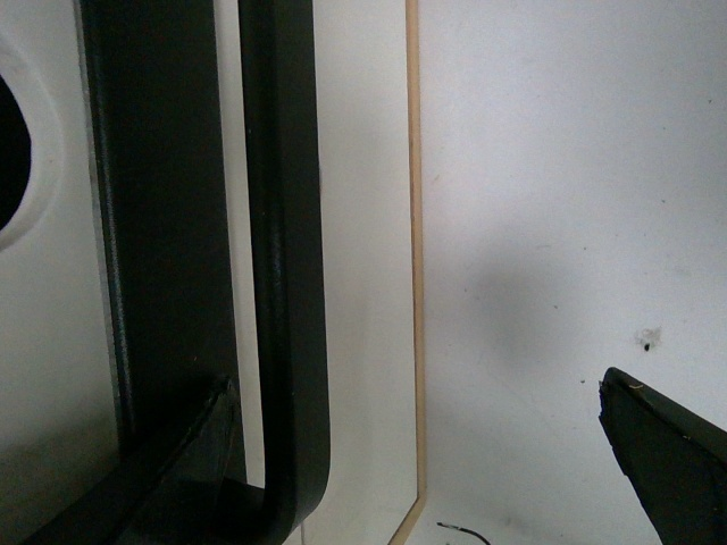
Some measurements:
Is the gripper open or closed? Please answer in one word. Open
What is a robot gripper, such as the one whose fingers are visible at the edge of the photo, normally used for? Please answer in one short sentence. A gripper is normally used for grasping and holding objects.
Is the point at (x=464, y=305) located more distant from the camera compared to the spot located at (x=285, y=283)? yes
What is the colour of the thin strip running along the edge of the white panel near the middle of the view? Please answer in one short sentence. The thin strip is tan.
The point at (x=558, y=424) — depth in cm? 21.4 cm
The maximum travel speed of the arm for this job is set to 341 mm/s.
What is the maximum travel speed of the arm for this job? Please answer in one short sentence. The maximum travel speed of the arm is 341 mm/s.
